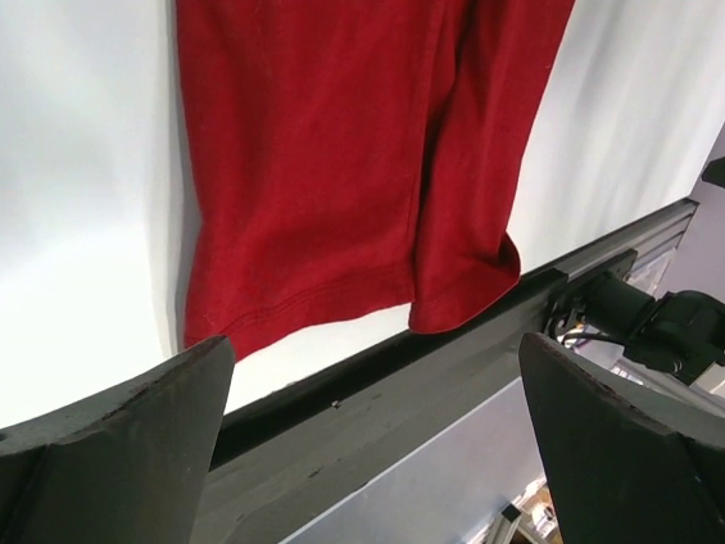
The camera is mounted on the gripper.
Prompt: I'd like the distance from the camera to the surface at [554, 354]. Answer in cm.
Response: The camera is 12.0 cm from the surface at [554, 354].

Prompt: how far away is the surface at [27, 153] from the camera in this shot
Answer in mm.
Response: It's 163 mm away.

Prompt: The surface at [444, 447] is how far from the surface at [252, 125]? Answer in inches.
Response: 16.4 in or so.

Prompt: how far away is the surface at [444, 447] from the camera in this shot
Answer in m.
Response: That's 0.512 m.

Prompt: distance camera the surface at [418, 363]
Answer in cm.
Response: Roughly 39.5 cm.

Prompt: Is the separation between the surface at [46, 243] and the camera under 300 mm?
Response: yes

